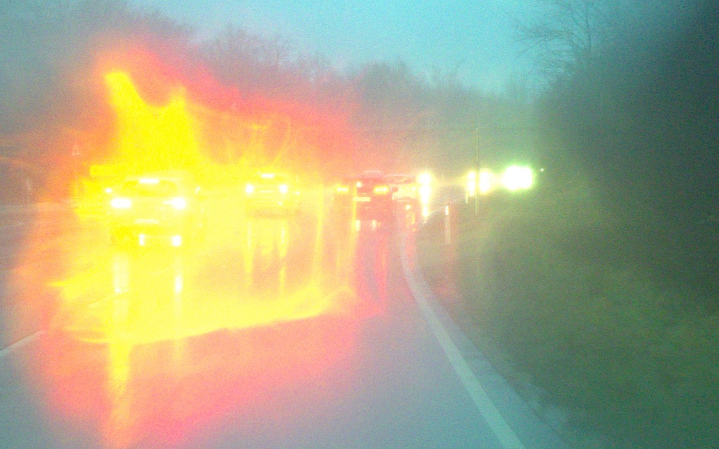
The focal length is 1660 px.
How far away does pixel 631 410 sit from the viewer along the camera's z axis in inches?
458

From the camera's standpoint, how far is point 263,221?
59.5m

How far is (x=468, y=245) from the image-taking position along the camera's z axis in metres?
35.1

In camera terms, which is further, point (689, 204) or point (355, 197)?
point (355, 197)

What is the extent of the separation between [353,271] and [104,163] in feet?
98.7

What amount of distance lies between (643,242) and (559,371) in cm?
2119

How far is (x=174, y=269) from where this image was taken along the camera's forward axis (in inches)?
1385

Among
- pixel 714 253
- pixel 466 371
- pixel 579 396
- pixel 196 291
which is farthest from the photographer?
pixel 196 291

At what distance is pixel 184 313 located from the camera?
35.3 metres

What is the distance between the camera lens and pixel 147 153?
245 feet

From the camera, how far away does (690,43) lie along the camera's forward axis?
3235cm

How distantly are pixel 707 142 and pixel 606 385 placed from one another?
19.0 m

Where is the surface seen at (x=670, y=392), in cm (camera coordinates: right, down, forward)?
(246, 132, 1322)

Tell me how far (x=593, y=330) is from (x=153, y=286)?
18.6 meters

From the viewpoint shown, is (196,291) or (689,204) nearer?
(689,204)

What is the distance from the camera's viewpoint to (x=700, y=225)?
2986cm

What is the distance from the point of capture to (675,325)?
17872 millimetres

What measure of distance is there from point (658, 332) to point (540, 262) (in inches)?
545

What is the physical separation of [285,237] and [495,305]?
3897cm

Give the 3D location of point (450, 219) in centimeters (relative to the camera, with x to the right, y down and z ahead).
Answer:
(191, -10, 3495)

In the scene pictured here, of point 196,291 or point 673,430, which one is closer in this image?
point 673,430

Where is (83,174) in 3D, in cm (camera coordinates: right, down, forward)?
(-1244, -224, 7465)

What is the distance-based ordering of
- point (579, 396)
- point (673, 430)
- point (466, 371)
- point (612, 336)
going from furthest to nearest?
point (612, 336), point (466, 371), point (579, 396), point (673, 430)
